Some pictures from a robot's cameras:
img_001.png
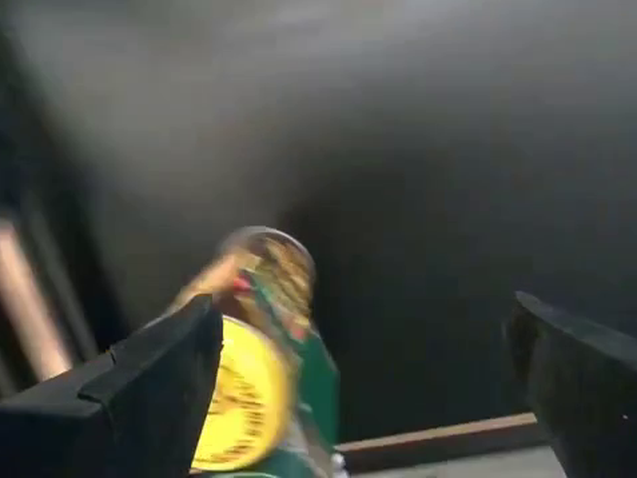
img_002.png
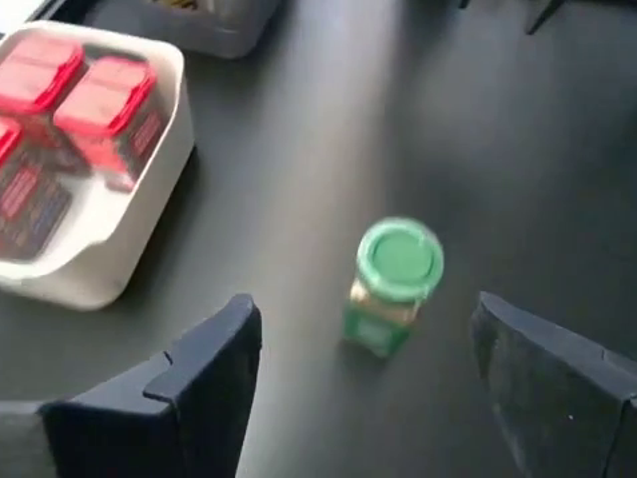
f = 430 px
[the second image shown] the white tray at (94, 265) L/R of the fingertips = left
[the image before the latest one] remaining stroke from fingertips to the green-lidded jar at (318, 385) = 5.6 centimeters
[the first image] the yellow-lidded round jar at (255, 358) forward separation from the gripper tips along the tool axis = 0.6 centimeters
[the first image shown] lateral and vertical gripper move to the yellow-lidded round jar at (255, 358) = left: 2.9 centimeters and down: 1.7 centimeters
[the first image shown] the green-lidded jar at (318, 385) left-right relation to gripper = left
